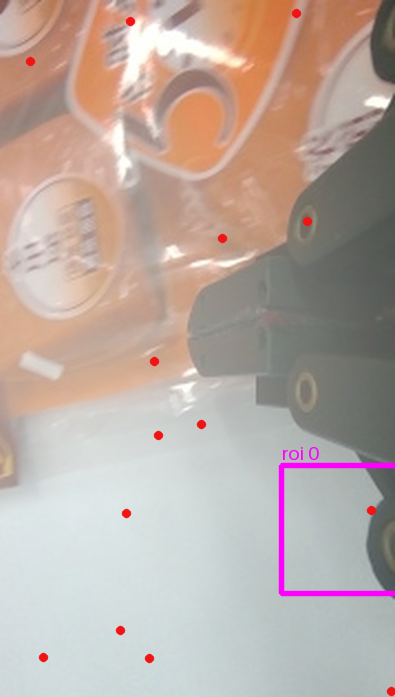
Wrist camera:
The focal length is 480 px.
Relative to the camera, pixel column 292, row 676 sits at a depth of 12.0 cm.
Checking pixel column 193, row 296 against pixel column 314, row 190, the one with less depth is pixel column 314, row 190.
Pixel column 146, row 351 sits 11.8 cm from the camera.
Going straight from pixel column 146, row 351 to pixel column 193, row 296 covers 1.9 cm.
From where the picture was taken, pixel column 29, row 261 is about 12.9 cm away.
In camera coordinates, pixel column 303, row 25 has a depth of 9.8 cm.
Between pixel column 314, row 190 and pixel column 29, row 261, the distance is 8.5 cm.
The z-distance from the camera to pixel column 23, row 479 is 15.7 cm.
